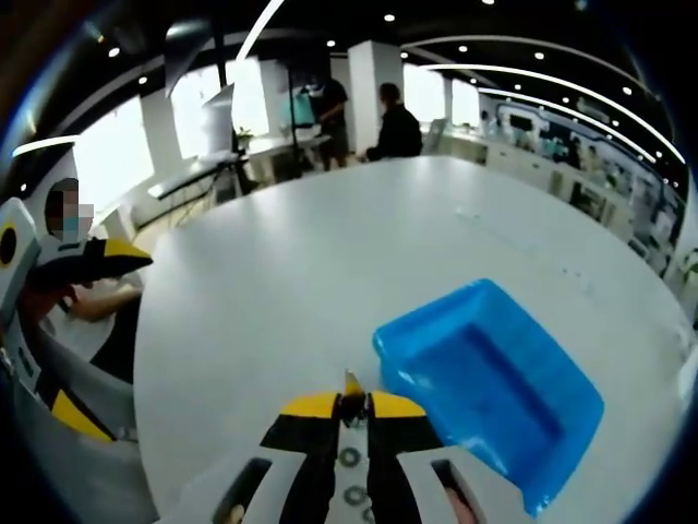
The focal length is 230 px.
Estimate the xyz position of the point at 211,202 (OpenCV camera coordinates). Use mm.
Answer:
(-1360, -734, 1867)

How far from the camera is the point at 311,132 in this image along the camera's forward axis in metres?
1.786

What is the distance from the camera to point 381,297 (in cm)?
25.6

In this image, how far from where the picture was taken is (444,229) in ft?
1.204

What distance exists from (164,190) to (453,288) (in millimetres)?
699

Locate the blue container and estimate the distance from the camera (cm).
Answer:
(490, 394), 15.3 cm

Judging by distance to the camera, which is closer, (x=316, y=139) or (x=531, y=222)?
(x=531, y=222)

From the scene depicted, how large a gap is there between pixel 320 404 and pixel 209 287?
0.277 meters

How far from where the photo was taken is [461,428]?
13.6 centimetres

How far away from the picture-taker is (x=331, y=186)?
1.867 ft

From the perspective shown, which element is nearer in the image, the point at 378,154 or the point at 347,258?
the point at 347,258

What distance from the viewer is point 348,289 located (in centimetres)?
26.9

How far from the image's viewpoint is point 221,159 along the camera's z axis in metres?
0.566

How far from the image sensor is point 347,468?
124 millimetres

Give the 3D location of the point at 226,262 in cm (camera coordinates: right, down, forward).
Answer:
(-19.8, -2.5, 33.0)

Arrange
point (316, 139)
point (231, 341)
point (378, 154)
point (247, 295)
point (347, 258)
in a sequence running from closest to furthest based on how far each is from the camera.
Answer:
point (231, 341) → point (247, 295) → point (347, 258) → point (378, 154) → point (316, 139)

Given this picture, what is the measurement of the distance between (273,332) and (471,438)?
20.8 cm

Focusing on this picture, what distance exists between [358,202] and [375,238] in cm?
15.5
